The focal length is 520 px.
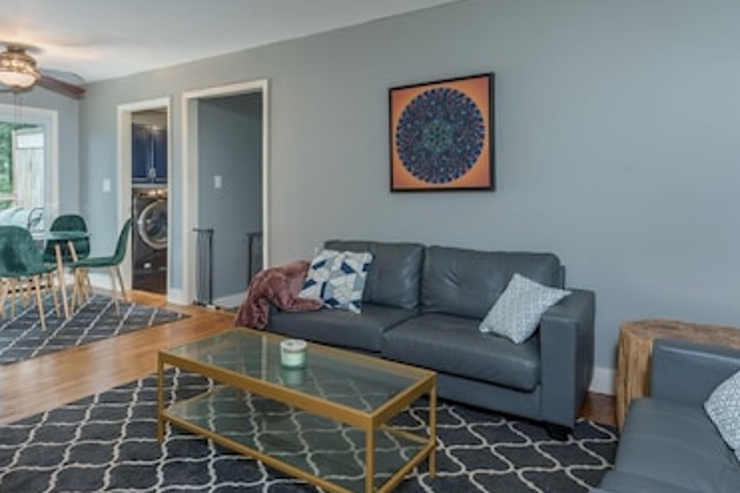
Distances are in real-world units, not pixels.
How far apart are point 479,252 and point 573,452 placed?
118 cm

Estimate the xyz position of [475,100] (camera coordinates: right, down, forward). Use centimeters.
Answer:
(66, -94, 335)

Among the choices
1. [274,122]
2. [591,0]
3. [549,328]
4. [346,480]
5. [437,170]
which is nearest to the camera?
[346,480]

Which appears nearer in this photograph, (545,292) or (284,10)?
(545,292)

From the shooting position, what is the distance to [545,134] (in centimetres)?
321

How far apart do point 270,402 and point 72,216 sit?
3646mm

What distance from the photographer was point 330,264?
3.53 meters

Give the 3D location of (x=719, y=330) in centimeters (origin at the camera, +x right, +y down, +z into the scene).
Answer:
(163, 38, 272)

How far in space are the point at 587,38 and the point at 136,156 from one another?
4694 mm

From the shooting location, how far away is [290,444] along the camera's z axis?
88.4 inches

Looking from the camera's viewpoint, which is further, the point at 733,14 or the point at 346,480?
the point at 733,14

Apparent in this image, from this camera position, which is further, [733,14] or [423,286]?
[423,286]

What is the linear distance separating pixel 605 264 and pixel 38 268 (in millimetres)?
4229

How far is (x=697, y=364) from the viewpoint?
6.80ft

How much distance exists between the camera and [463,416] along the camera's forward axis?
2854 mm

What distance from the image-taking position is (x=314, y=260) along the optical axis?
3646 mm

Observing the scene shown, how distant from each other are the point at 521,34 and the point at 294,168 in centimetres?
199

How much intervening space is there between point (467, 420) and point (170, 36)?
138 inches

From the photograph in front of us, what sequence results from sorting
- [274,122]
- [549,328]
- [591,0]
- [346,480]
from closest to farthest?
[346,480] < [549,328] < [591,0] < [274,122]

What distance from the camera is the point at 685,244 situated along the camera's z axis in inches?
115

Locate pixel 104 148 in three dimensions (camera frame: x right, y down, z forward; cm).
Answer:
(-302, -111, 554)

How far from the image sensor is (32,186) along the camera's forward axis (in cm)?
558

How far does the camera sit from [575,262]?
10.6 feet
